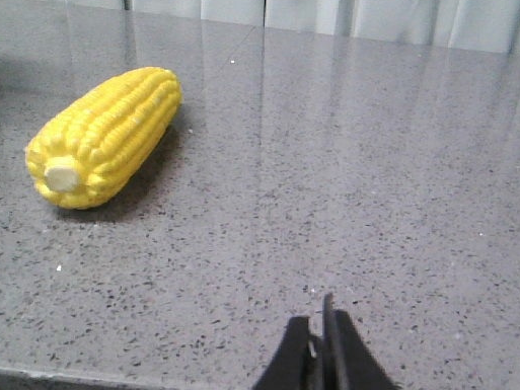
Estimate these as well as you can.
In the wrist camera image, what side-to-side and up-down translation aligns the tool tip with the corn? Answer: 11.6cm left, 1.2cm up
